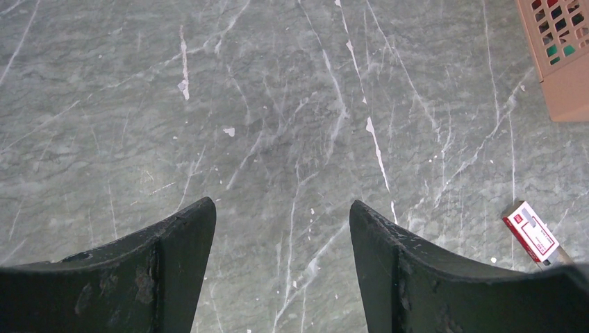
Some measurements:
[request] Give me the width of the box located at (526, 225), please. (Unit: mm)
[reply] 42 mm.
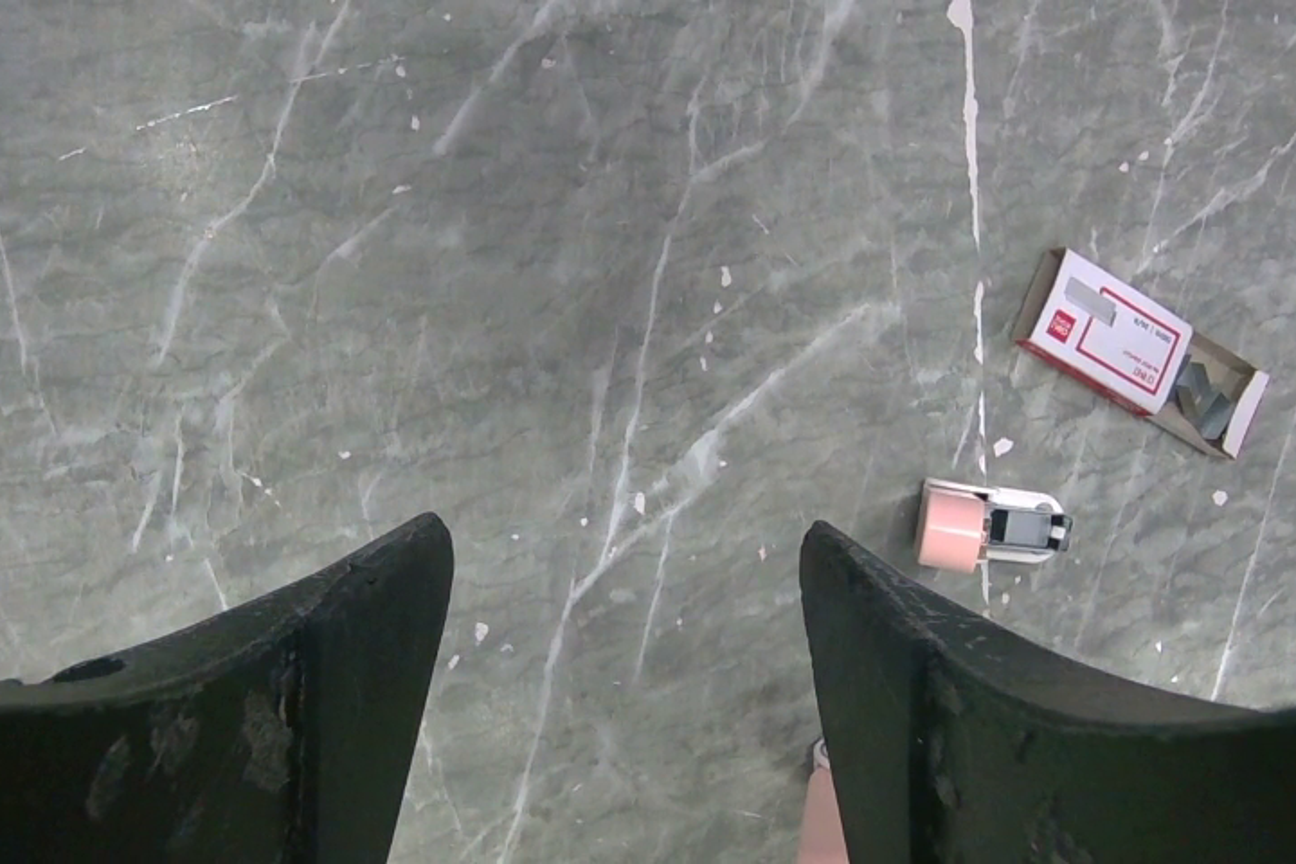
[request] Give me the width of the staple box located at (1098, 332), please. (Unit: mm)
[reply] 41 mm.
